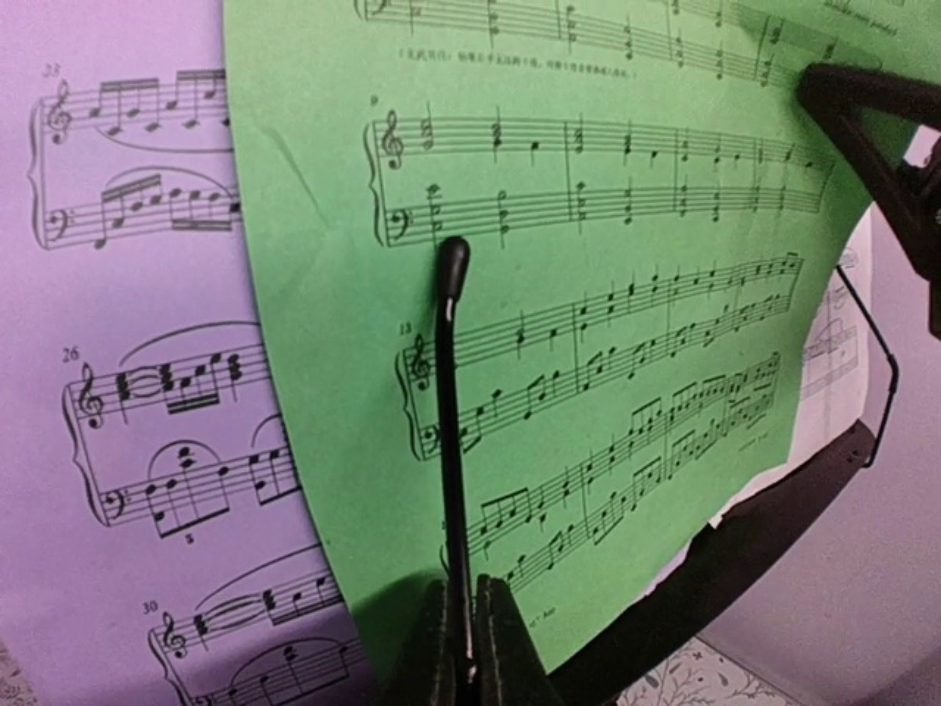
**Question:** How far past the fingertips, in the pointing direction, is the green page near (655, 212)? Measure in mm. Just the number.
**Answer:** 68

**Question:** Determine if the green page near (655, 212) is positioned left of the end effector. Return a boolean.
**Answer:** False

